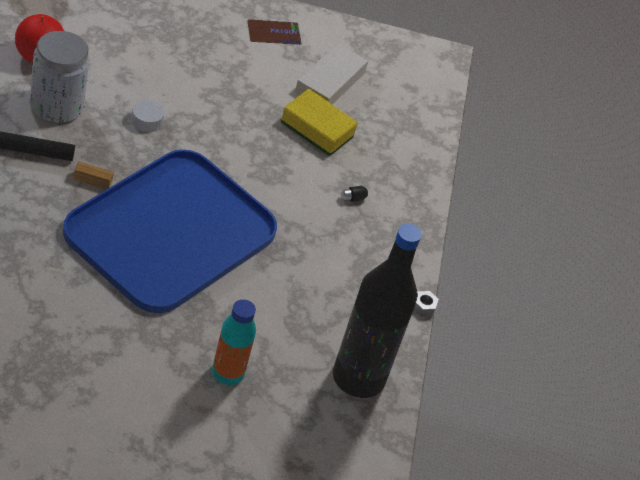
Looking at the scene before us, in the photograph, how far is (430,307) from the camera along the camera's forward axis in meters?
2.374

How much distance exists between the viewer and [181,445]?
215.6 centimetres

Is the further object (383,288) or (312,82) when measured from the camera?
(312,82)

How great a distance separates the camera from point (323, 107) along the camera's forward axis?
2.582 meters

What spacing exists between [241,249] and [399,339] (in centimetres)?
32.4

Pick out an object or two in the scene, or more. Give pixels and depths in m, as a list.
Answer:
- bottle (379, 320): 2.141 m
- sponge (319, 122): 2.558 m

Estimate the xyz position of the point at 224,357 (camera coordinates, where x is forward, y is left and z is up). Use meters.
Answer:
(2.196, 0.127, -0.156)

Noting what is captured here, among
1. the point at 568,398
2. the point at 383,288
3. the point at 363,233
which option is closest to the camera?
the point at 383,288

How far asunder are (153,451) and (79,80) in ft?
1.993

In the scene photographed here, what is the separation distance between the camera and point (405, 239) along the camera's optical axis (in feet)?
6.758

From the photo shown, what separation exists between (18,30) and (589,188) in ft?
5.191

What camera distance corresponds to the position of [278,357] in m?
2.283

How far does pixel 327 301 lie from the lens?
2.367m

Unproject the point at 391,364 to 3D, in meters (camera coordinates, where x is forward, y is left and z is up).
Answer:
(2.234, -0.096, -0.168)

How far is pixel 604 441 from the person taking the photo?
3.224 meters

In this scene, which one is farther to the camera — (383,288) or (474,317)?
(474,317)

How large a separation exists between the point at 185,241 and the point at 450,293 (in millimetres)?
1121

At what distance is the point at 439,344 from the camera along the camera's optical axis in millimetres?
3305
